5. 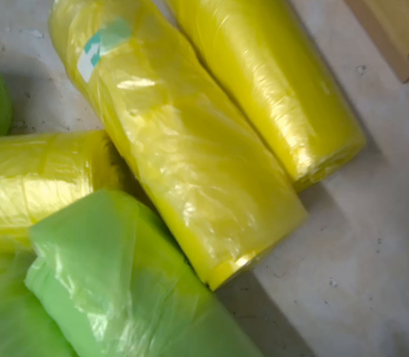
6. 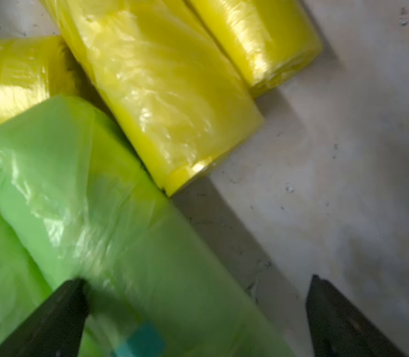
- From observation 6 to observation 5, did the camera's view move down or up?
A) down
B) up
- B
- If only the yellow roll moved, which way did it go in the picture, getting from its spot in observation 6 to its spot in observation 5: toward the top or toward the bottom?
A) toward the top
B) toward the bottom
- B
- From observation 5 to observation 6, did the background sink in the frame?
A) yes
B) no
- B
